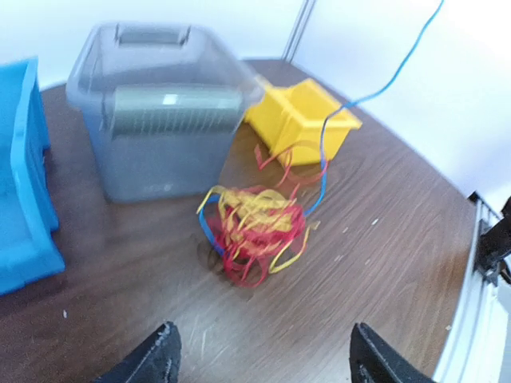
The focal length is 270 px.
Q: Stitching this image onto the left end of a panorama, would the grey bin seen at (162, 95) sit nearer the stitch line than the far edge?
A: No
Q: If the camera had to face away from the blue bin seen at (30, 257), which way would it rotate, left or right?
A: Right
